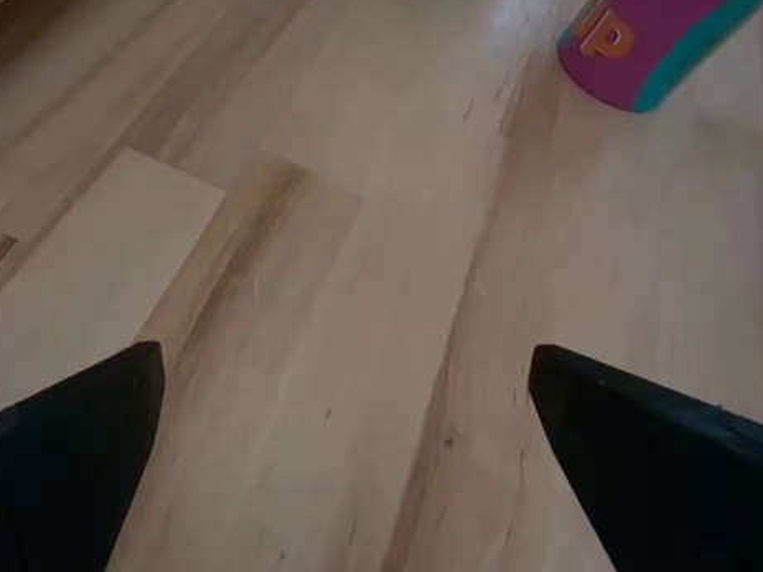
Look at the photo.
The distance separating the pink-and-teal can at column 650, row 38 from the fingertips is 0.229 m.
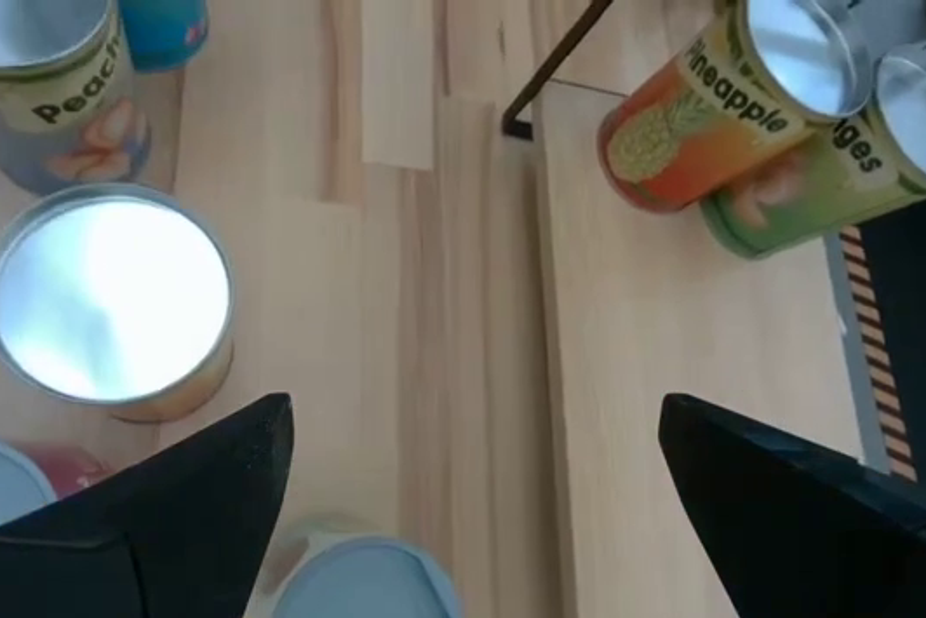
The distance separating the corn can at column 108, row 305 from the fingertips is 0.121 m.
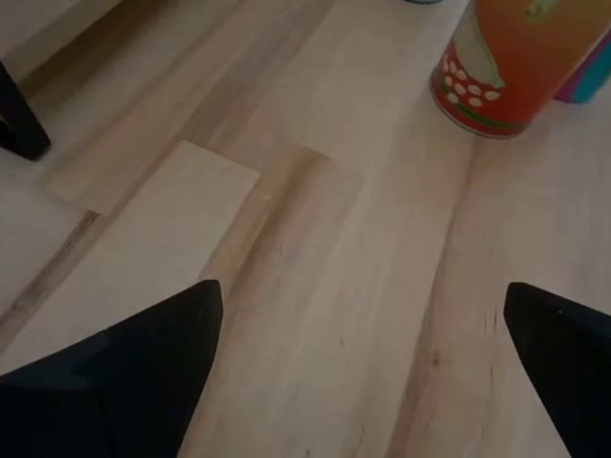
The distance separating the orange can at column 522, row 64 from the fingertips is 0.142 m.
